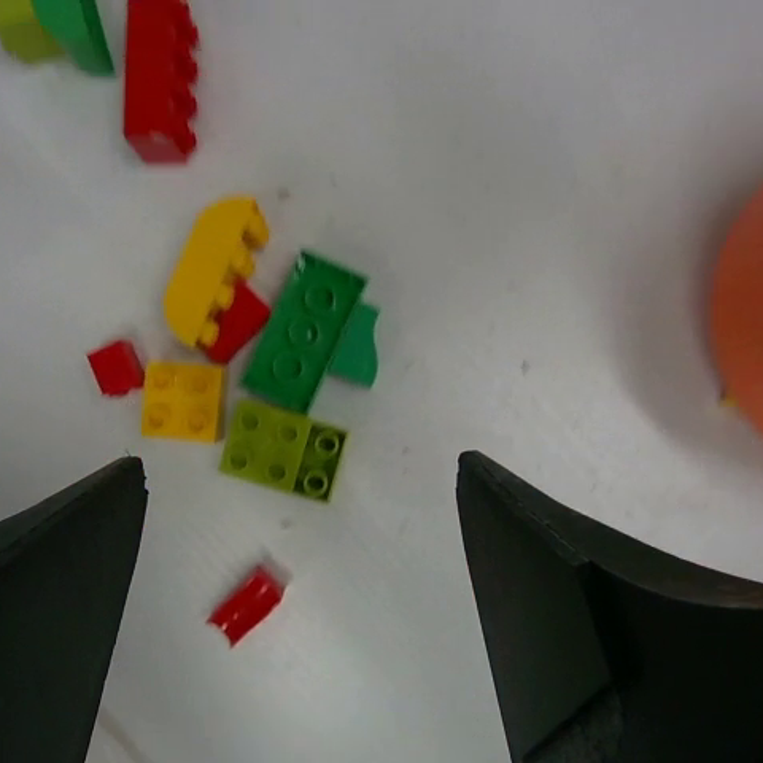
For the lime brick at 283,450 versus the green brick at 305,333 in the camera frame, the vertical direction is down.
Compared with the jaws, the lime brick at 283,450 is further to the left in the image.
